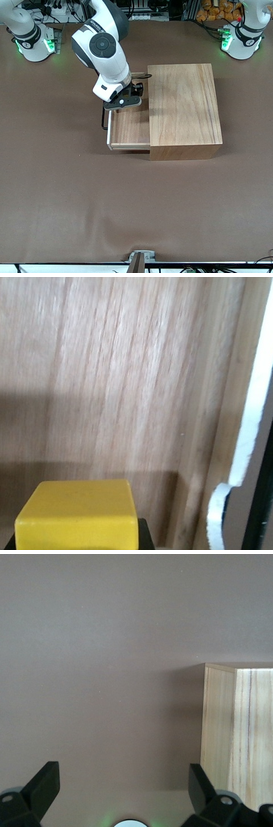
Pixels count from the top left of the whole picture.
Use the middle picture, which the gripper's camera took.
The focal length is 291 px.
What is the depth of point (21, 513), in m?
0.12
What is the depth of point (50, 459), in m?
0.22
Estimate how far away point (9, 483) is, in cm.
22.7
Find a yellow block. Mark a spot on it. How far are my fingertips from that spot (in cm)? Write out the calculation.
Where the fingertips would meet: at (83, 532), depth: about 16.4 cm
Yellow block: at (77, 534), depth: about 11.5 cm
Forward = object depth - fingertip depth = 11.5 - 16.4 = -4.9 cm
Right of the fingertips: about 0.1 cm
Down from the fingertips: about -1.7 cm
Straight-line distance = sqrt(forward^2 + right^2 + down^2) = sqrt((-4.9)^2 + 0.1^2 + (-1.7)^2) = 5.2 cm
